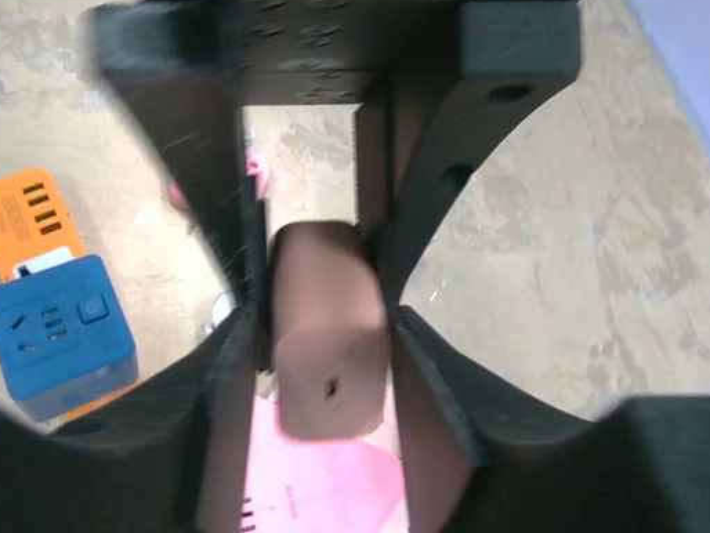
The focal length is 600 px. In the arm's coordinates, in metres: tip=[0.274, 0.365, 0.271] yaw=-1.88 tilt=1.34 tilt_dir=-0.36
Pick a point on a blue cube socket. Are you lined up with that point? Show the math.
Blue cube socket: at (60, 329)
Going straight down, the gripper lands at: (325, 315)
Gap right in the image ≈ -0.097 m
Gap up in the image ≈ 0.043 m, after correcting for the viewing angle (in raw pixels, the point is below the landing spot)
Image right, in the arm's axes = (cos(yaw), sin(yaw)) = (cos(-1.88), sin(-1.88)) = (-0.304, -0.953)
Image up, in the arm's axes = (-sin(yaw), cos(yaw)) = (0.953, -0.304)
Move = gap right * image right + gap up * image up = -0.097 * (-0.304, -0.953) + 0.043 * (0.953, -0.304) = (0.070, 0.079) m
Target = tip + move = (0.274, 0.365) + (0.070, 0.079) = (0.344, 0.444) m
Distance to move = sqrt(0.070^2 + 0.079^2) = 0.106 m
Lined up (within 0.02 m)? 0.106 >= 0.02, so no
